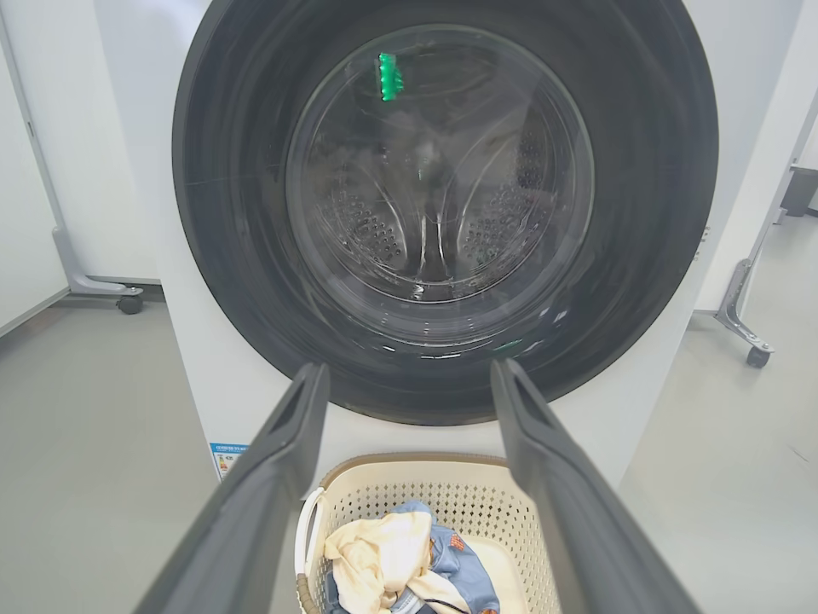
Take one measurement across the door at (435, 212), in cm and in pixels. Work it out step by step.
True size ≈ 47.4 cm
Opposite edges: (180, 212), (708, 212)
Size in pixels = 708 - 180 = 528 px
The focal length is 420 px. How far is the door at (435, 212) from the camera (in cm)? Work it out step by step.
Distance from the camera = focal length × true size / size in pixels = 420 × 47.4 / 528 = 37.7 cm
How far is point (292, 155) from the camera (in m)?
0.39
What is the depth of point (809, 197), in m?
2.48
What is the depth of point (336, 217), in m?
0.44
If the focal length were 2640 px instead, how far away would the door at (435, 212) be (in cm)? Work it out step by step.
Distance from the camera = focal length × true size / size in pixels = 2640 × 47.4 / 528 = 237.0 cm
